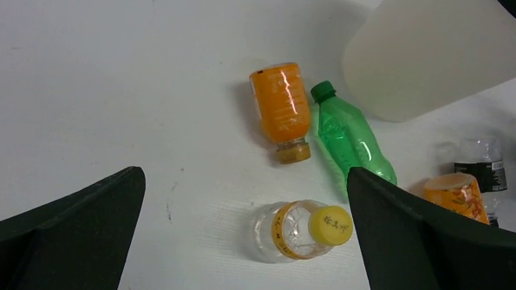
- For the green bottle at pixel <347, 136> to come late in a sideways sweep across the picture, which side should the sweep start on, left or right?
- Left.
- Suppose the dark label at pixel <490, 174> is centered in the frame; which way should the camera turn to center the yellow-capped bottle at pixel <303, 229> instead, right or left?
- Left.
- If things can only be pushed leftward in the camera's view, which of the yellow cap at pixel <331, 227> or the dark label at pixel <490, 174> should be pushed to widen the gap between them?
- The yellow cap.
- Would a gripper starting at the right edge of the image have more or less risk of hitting the green bottle at pixel <347, 136> than one at the left edge?
- More.
- Suppose a sound pulse were emitted from the camera. Which would it hit sooner, the dark label at pixel <490, 174> or the yellow cap at pixel <331, 227>?
- The yellow cap.
